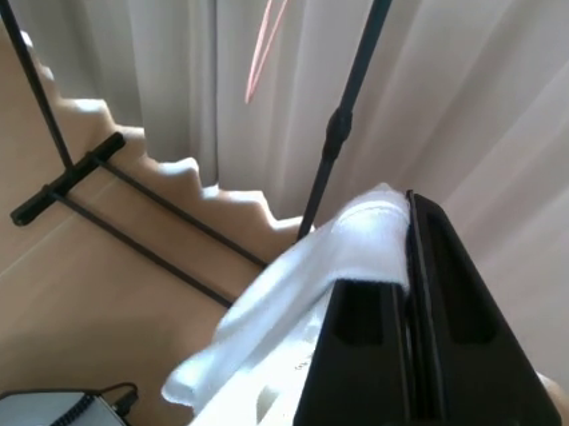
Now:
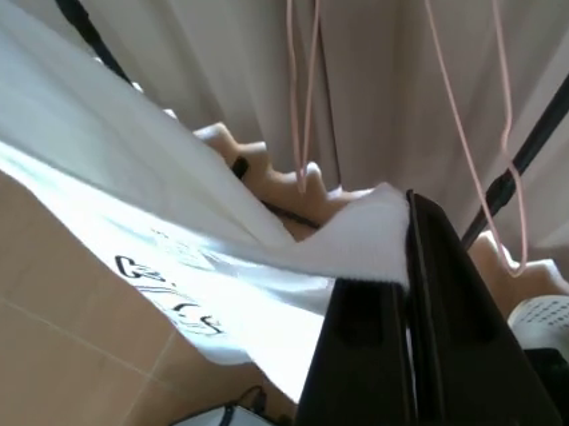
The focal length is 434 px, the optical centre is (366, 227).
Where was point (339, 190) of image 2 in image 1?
[216, 188]
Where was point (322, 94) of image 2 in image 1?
[208, 60]
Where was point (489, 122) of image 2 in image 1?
[356, 111]
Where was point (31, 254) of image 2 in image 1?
out of view
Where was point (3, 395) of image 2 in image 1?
out of view
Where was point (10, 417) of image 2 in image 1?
out of view
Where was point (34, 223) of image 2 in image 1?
out of view
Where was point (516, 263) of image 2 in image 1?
hidden
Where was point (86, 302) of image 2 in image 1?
out of view
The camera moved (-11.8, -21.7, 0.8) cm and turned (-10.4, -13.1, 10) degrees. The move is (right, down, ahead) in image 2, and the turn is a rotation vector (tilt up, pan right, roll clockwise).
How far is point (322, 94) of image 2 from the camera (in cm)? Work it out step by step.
Match in image 1: (208, 60)
Lens distortion: small
With the camera's turn undone = (208, 60) rotated by (10.4, 13.1, -10) degrees = (271, 0)
Parallax in y = 0 - 94 = -94 px
Pixels from centre = 0 - 227 = -227 px
Depth = (focal length * move down - pixels from centre * move ahead) / parallax = (434 * (-21.7) - (-227) * 0.8) / (-94) = (-9417.8 - (-181.6)) / (-94) = -9236.2 / (-94) = 98.3 cm
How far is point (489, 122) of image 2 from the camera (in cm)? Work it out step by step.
Match in image 1: (356, 111)
Lens distortion: small
With the camera's turn undone = (356, 111) rotated by (10.4, 13.1, -10) degrees = (430, 13)
Parallax in y = 13 - 122 = -109 px
Pixels from centre = 13 - 227 = -214 px
Depth = (focal length * move down - pixels from centre * move ahead) / parallax = (434 * (-21.7) - (-214) * 0.8) / (-109) = (-9417.8 - (-171.2)) / (-109) = -9246.6 / (-109) = 84.8 cm
